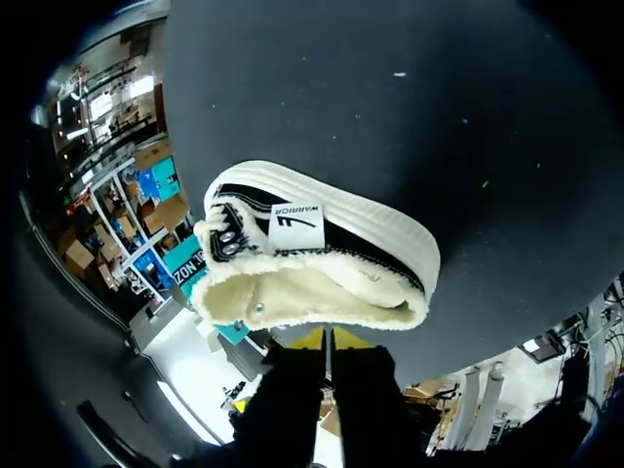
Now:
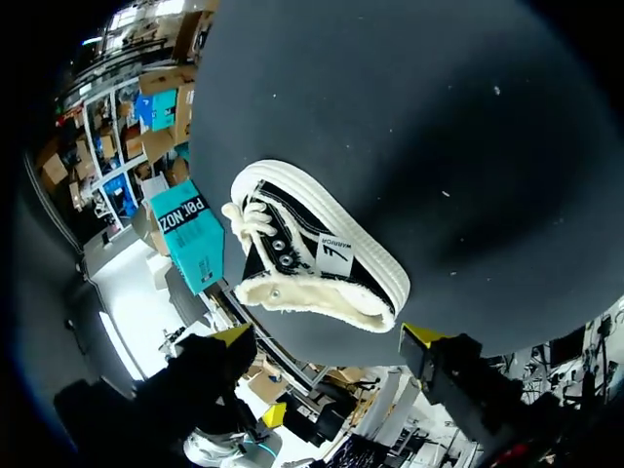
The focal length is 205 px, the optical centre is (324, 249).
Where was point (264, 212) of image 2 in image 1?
[221, 212]
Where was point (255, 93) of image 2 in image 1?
[201, 115]
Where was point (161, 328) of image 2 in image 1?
[220, 386]
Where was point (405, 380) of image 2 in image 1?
[484, 377]
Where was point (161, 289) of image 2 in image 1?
[216, 350]
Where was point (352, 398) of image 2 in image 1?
[435, 411]
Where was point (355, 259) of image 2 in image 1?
[330, 223]
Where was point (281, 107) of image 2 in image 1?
[220, 112]
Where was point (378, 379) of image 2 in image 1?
[457, 385]
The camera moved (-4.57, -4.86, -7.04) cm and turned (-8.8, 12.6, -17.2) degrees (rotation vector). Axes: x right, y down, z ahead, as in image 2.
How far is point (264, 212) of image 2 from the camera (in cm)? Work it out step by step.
Match in image 1: (221, 212)
Lens distortion: too large to triangulate
Depth by eye ≈ 20.7 cm
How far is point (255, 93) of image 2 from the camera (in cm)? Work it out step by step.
Match in image 1: (201, 115)
Lens distortion: too large to triangulate
Depth by eye ≈ 19.7 cm
